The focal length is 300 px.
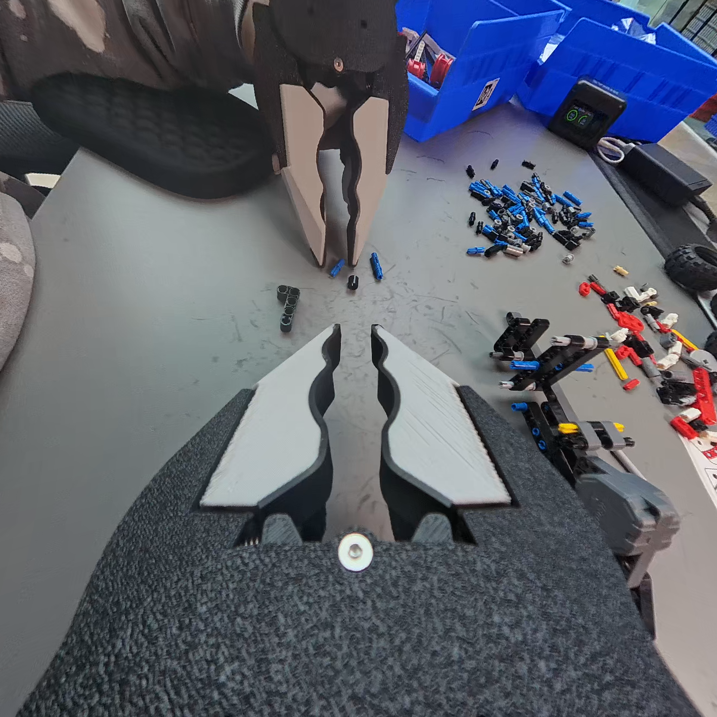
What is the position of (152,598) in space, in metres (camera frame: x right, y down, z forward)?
(-0.032, 0.037, 0.047)

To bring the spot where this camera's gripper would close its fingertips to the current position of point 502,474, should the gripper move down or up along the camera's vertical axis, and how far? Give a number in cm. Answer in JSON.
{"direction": "down", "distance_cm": 4.1}

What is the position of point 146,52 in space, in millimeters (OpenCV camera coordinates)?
(-166, -240, 236)

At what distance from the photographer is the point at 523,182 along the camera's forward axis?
0.347 meters

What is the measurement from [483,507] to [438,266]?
22.6cm

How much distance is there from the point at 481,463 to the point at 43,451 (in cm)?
18.5

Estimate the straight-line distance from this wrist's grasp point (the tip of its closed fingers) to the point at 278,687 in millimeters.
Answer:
128

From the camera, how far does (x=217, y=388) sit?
0.549ft

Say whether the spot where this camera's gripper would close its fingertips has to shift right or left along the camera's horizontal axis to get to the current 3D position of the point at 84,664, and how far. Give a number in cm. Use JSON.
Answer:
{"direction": "left", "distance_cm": 3.9}

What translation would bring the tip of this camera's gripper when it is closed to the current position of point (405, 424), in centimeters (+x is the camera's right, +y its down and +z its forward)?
(1.3, 3.2, -7.0)

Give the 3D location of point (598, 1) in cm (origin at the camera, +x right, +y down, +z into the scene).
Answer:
(40.2, -59.9, 50.4)

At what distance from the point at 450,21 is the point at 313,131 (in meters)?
0.500

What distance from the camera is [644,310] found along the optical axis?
285 millimetres

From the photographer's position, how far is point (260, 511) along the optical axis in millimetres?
62

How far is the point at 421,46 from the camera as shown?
0.442 meters

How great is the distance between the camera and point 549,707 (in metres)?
0.037

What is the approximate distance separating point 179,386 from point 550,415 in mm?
220

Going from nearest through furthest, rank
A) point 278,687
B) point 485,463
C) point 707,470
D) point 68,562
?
point 278,687 < point 485,463 < point 68,562 < point 707,470

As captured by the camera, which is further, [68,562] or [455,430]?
[68,562]

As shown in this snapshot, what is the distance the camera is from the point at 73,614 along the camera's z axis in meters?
0.115

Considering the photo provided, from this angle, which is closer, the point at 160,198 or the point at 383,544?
the point at 383,544

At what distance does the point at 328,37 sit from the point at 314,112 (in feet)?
0.114

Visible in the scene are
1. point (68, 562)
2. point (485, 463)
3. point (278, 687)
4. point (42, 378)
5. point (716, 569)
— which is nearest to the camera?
point (278, 687)

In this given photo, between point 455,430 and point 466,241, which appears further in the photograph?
point 466,241

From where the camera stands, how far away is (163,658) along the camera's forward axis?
41mm

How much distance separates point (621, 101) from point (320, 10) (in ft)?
1.523

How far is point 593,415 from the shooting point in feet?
0.709
